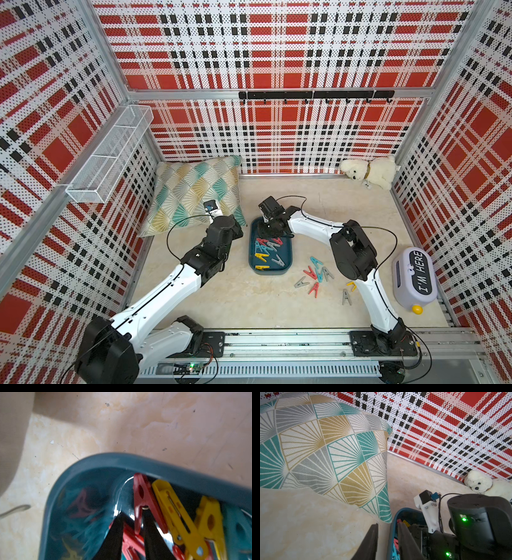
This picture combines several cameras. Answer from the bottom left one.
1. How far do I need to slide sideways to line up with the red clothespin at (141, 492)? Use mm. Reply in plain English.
Lining my fingers up with the red clothespin at (141, 492) takes a sideways move of 5 millimeters to the right.
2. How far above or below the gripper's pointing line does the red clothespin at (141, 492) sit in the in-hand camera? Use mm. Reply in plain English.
Viewed through the wrist-mounted camera, the red clothespin at (141, 492) is displaced vertically from the gripper's boresight by 23 millimeters up.
